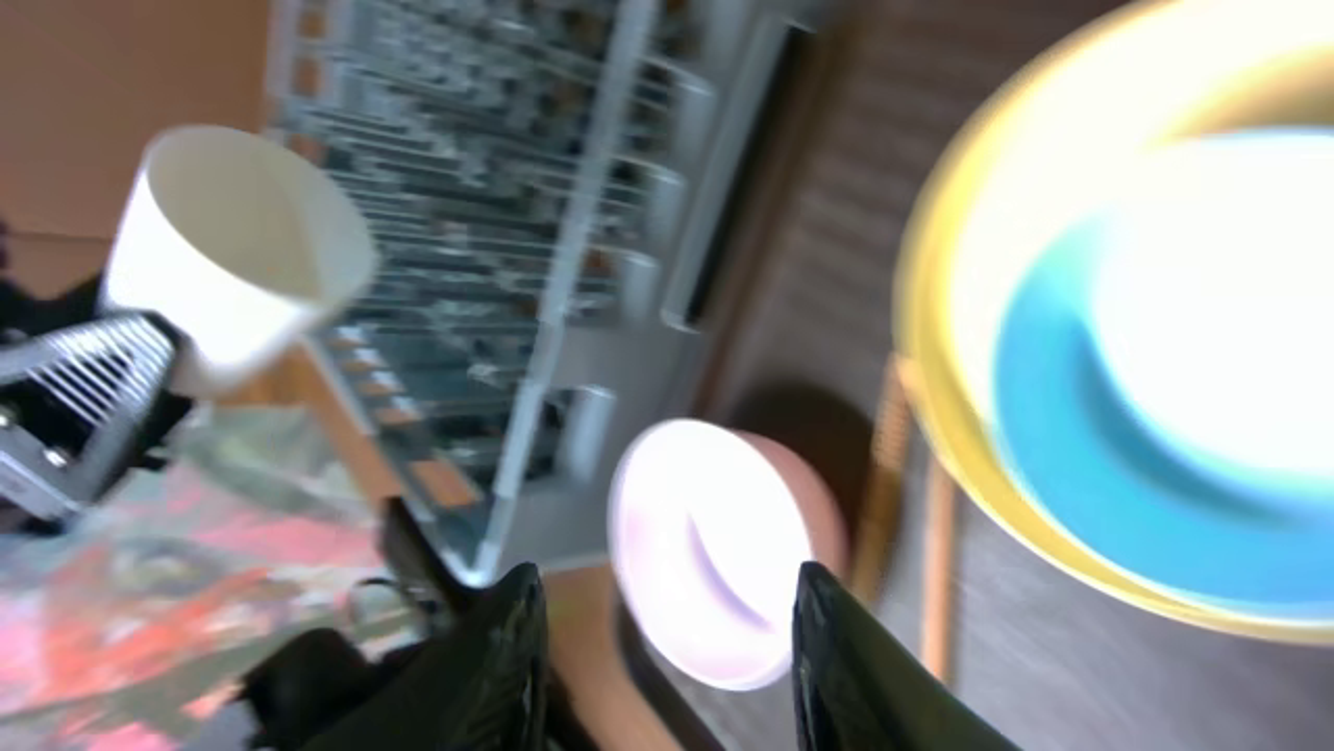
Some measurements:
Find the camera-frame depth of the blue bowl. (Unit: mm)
222mm
